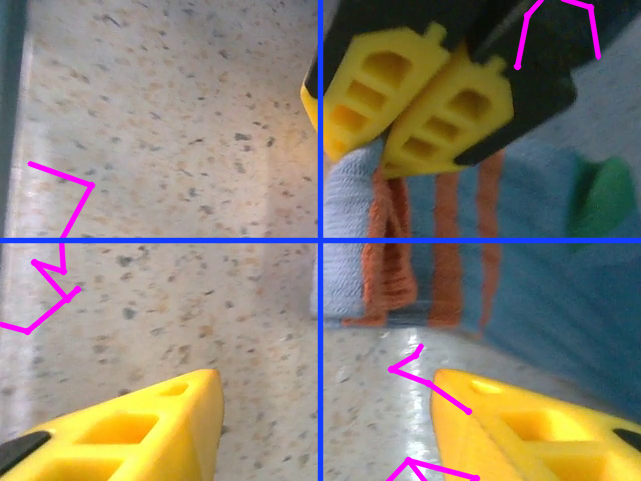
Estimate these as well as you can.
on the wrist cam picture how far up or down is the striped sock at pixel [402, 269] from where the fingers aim 0.7 cm up
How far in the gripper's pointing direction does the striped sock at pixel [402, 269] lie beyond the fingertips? 4.5 cm
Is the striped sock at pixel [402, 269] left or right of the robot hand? right
